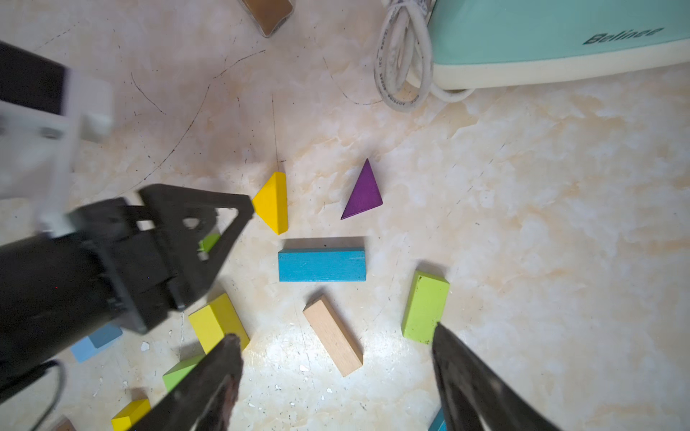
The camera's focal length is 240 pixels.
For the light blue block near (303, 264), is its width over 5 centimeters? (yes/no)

No.

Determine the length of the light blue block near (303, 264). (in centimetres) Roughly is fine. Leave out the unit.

9

